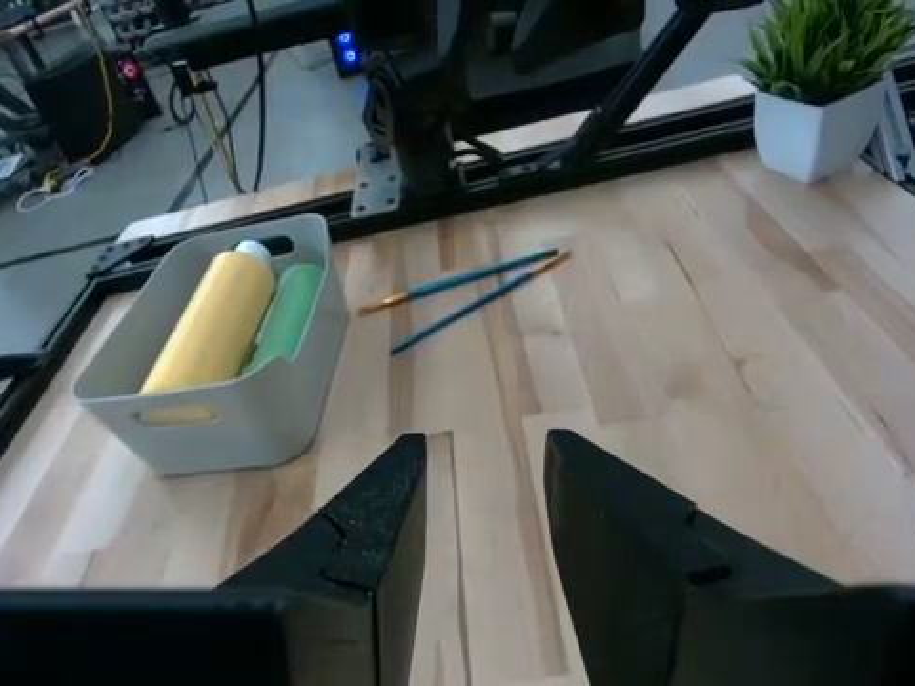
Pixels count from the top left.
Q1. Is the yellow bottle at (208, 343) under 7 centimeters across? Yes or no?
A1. yes

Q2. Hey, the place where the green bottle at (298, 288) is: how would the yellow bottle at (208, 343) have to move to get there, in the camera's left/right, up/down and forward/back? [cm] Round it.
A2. right by 4, up by 4, forward by 7

